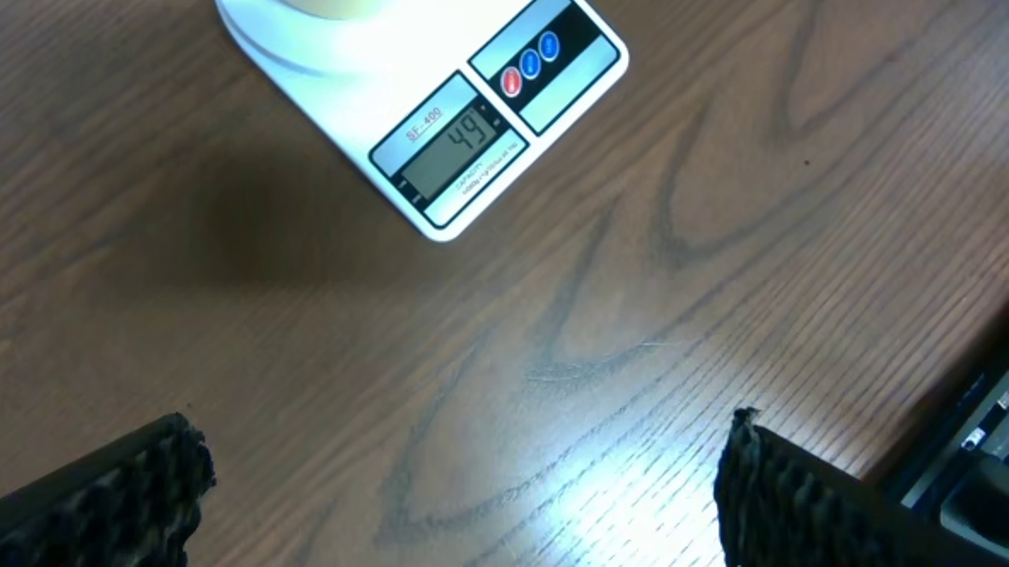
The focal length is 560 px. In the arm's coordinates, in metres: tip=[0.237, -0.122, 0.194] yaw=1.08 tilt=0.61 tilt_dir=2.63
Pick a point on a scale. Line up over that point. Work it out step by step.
Scale: at (449, 82)
Where the gripper would land: (459, 381)
Offset right in the image: about -0.007 m
Offset up in the image: about 0.155 m
Image right, in the arm's axes = (cos(yaw), sin(yaw)) = (cos(1.08), sin(1.08)) = (0.471, 0.882)
Image up, in the arm's axes = (-sin(yaw), cos(yaw)) = (-0.882, 0.471)
Move = offset right * image right + offset up * image up = -0.007 * (0.471, 0.882) + 0.155 * (-0.882, 0.471) = (-0.140, 0.067) m
Goal = tip + move = (0.237, -0.122) + (-0.140, 0.067) = (0.097, -0.055) m
Length of the move = sqrt((-0.140)^2 + 0.067^2) = 0.155 m
Lined up to begin with (within 0.02 m)? 0.155 >= 0.02, so no
